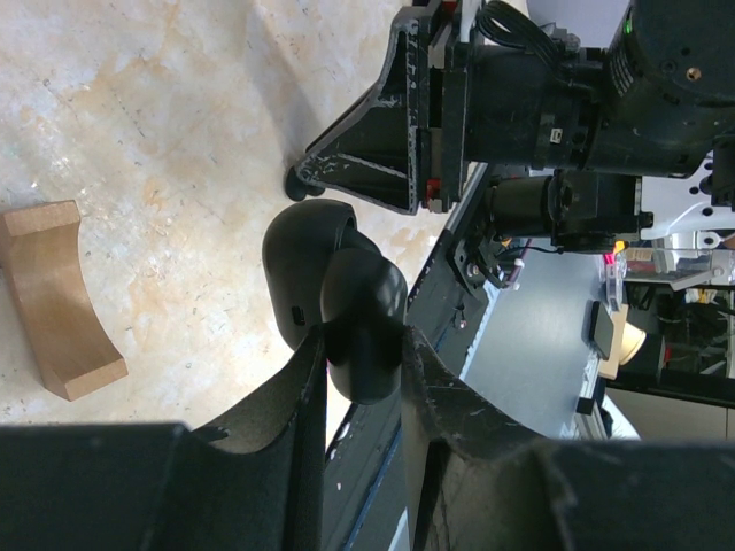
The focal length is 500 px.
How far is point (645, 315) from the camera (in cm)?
452.1
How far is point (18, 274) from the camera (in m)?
0.19
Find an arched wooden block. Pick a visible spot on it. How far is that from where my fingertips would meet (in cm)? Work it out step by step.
Where the fingertips would meet: pixel (367, 340), depth ≈ 14.9 cm
Arched wooden block: pixel (32, 232), depth ≈ 17.9 cm
Ahead = object depth - fingertip depth = 17.9 - 14.9 = 3.0 cm
Right of the fingertips ≈ -12.2 cm
Down from the fingertips ≈ -3.5 cm
Distance = √(ahead² + right² + down²) = √(3.0² + (-12.2)² + (-3.5)²) = 13.0 cm
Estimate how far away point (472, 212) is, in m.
0.49
